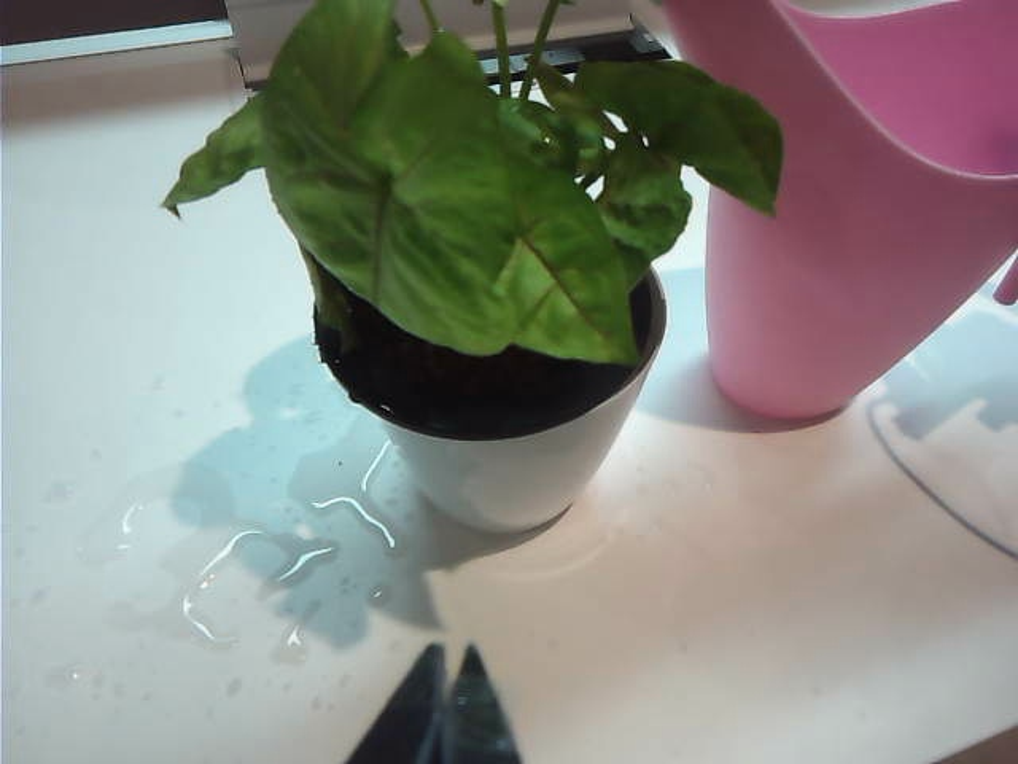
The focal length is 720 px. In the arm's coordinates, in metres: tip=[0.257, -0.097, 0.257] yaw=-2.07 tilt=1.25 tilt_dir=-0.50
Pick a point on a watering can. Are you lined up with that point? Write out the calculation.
Watering can: at (843, 239)
Spot straight below the gripper: below the image
Gap right in the image ~ 0.134 m
Gap up in the image ~ 0.202 m
Image right, in the arm's axes = (cos(yaw), sin(yaw)) = (cos(-2.07), sin(-2.07)) = (-0.479, -0.878)
Image up, in the arm's axes = (-sin(yaw), cos(yaw)) = (0.878, -0.479)
Move = gap right * image right + gap up * image up = 0.134 * (-0.479, -0.878) + 0.202 * (0.878, -0.479) = (0.113, -0.214) m
New position = tip + move = (0.257, -0.097) + (0.113, -0.214) = (0.370, -0.311) m
Length of the move = sqrt(0.113**2 + (-0.214)**2) = 0.242 m
Lined up (within 0.02 m)? 0.242 >= 0.02, so no
